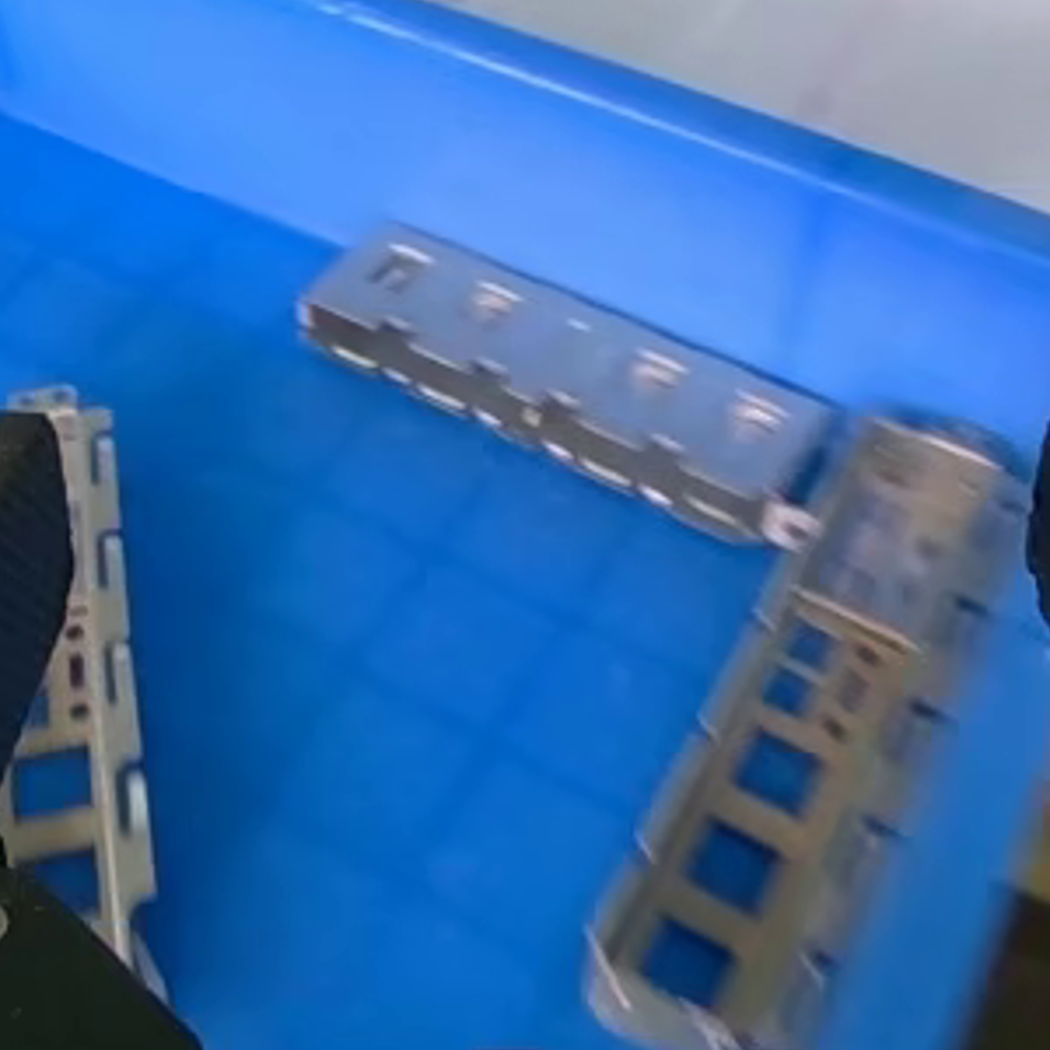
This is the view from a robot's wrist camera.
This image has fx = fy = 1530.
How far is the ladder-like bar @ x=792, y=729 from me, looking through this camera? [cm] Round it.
~28 cm.

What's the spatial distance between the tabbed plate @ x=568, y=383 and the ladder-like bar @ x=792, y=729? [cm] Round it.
~9 cm.

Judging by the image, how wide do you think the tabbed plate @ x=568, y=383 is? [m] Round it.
~0.04 m.

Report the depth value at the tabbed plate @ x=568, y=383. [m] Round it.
~0.33 m.

